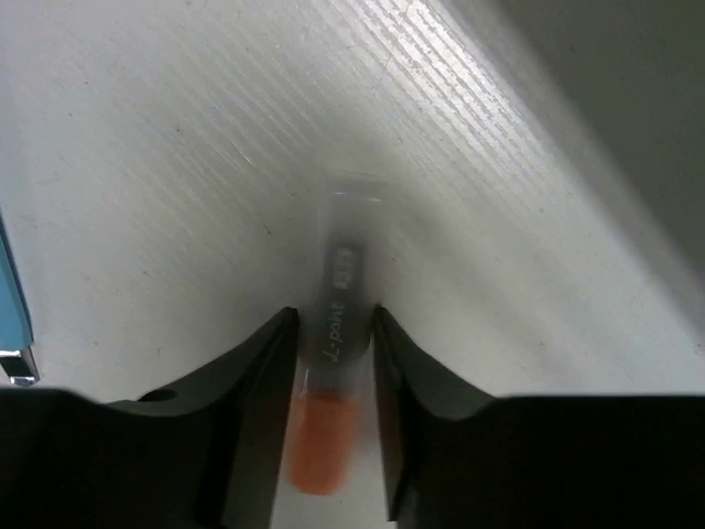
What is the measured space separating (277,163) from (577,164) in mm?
92

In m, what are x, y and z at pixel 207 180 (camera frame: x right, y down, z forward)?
(-0.046, -0.029, 0.136)

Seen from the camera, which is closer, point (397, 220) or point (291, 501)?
point (397, 220)

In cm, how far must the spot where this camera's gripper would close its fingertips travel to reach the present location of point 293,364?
2.1

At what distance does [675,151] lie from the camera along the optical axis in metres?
0.127

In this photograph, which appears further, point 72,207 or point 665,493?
point 72,207

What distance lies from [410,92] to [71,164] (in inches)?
4.27

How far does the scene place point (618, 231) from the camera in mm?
136

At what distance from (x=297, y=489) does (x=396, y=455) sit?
0.105 meters

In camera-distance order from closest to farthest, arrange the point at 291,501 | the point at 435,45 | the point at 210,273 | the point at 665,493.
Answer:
the point at 665,493 → the point at 435,45 → the point at 210,273 → the point at 291,501

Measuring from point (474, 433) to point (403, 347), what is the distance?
2.62 inches

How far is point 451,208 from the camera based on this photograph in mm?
136

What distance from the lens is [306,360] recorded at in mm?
152

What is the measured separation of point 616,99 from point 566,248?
45 millimetres

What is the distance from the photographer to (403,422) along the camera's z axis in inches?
2.50

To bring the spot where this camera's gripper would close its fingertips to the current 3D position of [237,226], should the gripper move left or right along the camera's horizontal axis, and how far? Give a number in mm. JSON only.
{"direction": "left", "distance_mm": 31}

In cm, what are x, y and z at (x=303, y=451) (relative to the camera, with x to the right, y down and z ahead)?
(-1.8, 6.6, 15.7)

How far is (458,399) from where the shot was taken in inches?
2.96

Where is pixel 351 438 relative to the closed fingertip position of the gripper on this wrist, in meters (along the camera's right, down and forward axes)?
(0.006, 0.046, 0.013)

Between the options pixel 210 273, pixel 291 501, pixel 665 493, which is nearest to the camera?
pixel 665 493

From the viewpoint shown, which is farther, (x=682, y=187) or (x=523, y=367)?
(x=523, y=367)

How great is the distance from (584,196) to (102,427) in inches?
5.45

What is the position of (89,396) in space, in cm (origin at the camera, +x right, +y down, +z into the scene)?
(-10.1, 4.8, 16.5)

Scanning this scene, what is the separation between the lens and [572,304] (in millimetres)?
144

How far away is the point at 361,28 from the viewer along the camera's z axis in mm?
120

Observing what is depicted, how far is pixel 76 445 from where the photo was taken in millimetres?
35

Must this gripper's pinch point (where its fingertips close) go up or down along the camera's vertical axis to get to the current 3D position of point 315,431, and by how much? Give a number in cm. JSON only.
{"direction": "down", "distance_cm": 4.1}
